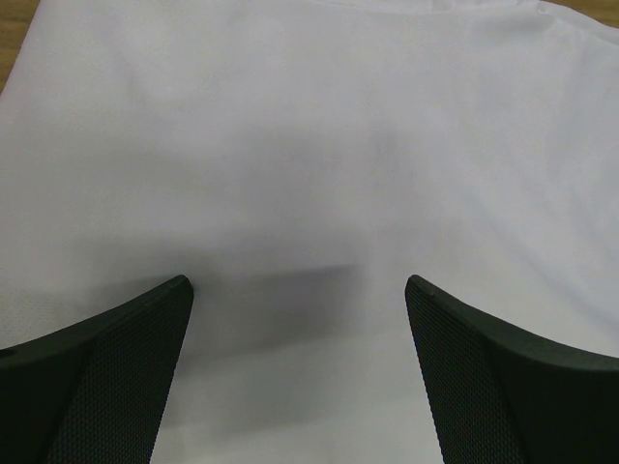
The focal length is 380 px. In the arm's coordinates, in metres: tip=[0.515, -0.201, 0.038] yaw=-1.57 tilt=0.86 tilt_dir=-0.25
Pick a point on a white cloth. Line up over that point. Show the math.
White cloth: at (300, 155)
Spot straight below the gripper: (287, 278)
Offset right in the image: about 0.005 m
Offset up in the image: about 0.052 m
Image right, in the arm's axes = (cos(yaw), sin(yaw)) = (cos(-1.57), sin(-1.57)) = (0.001, -1.000)
Image up, in the arm's axes = (-sin(yaw), cos(yaw)) = (1.000, 0.001)
Move = offset right * image right + offset up * image up = 0.005 * (0.001, -1.000) + 0.052 * (1.000, 0.001) = (0.052, -0.005) m
Target = tip + move = (0.515, -0.201) + (0.052, -0.005) = (0.567, -0.206) m
Length of the move = sqrt(0.052^2 + (-0.005)^2) = 0.052 m
Lined up already (within 0.02 m)? 0.052 >= 0.02, so no
